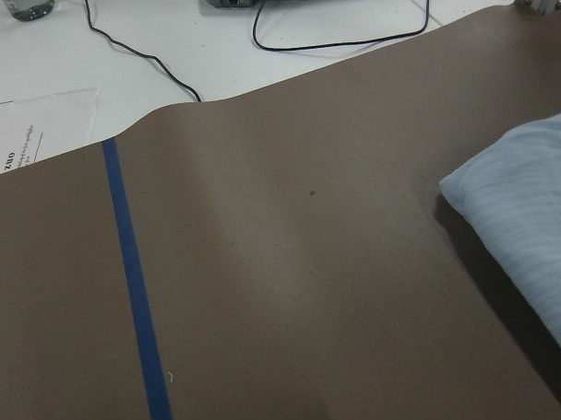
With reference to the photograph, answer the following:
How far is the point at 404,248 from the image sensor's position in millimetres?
248

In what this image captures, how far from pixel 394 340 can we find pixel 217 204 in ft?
0.447

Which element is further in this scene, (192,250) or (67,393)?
(192,250)

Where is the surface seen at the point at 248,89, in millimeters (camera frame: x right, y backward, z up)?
(-38, -513, 144)

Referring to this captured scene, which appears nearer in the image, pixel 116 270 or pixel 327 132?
pixel 116 270

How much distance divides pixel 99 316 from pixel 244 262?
8.7cm

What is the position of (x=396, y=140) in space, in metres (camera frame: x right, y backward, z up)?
(0.080, -0.298, 0.048)

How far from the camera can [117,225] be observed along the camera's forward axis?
0.280 m

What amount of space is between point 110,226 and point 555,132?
297 millimetres

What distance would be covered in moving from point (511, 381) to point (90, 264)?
0.781 feet

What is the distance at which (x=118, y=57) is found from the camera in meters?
0.581

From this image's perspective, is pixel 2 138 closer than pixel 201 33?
Yes

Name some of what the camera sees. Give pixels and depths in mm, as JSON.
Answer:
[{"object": "shirt", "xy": [530, 197], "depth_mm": 254}]

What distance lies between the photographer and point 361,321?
22.5 centimetres

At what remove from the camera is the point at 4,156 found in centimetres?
48.5

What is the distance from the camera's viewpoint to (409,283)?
23.5 cm

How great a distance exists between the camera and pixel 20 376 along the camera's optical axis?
8.94 inches

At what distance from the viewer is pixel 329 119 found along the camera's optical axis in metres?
0.317
